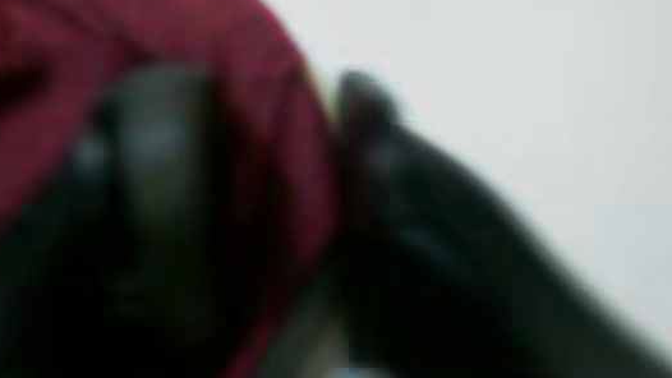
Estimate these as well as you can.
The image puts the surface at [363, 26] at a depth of 0.117 m.
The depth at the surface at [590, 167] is 0.118 m.
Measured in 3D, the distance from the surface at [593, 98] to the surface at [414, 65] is 0.030 m.
